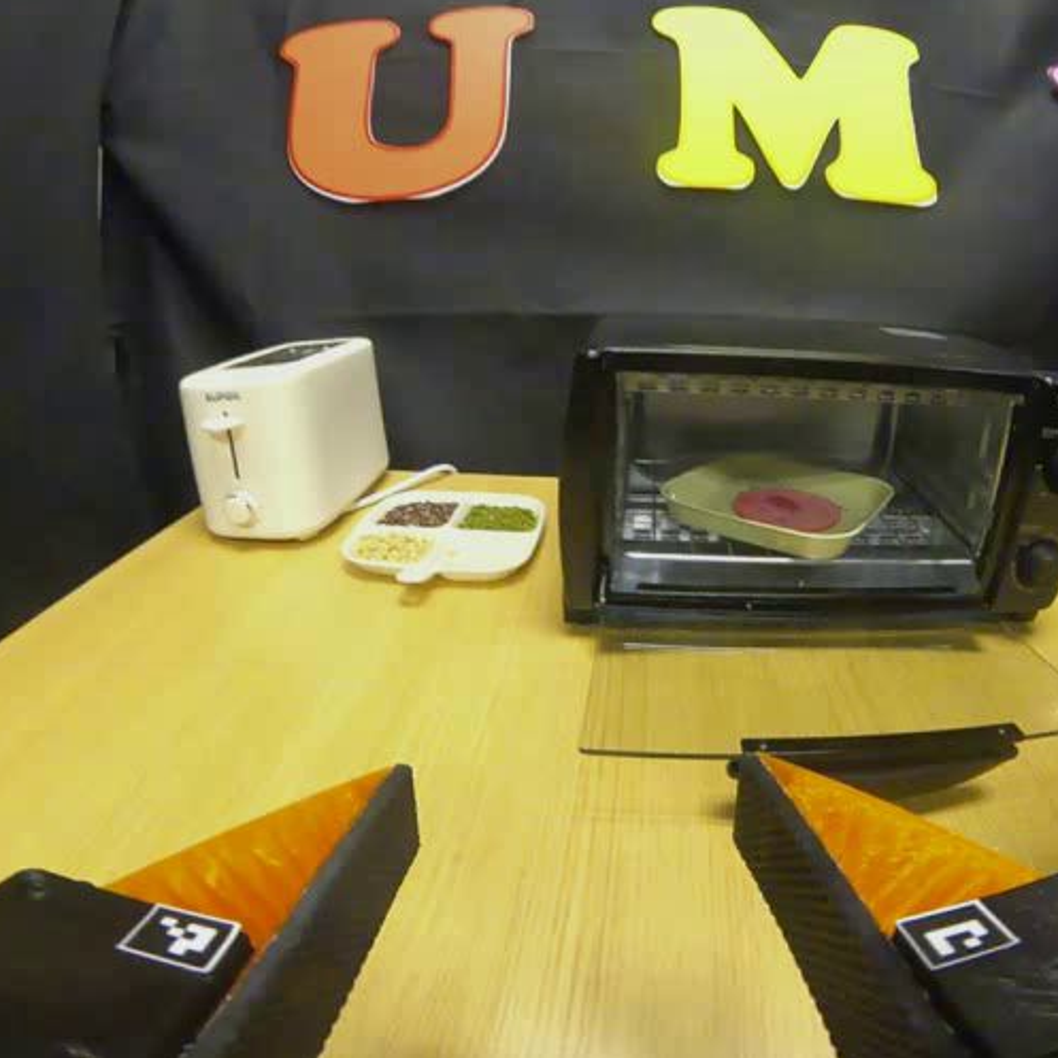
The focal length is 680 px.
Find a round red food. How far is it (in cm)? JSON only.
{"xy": [792, 509], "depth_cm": 45.2}
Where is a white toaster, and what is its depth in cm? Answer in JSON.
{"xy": [282, 407], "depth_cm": 48.3}
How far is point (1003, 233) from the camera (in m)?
0.639
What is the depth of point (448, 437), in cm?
75.9
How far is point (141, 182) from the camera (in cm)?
60.3
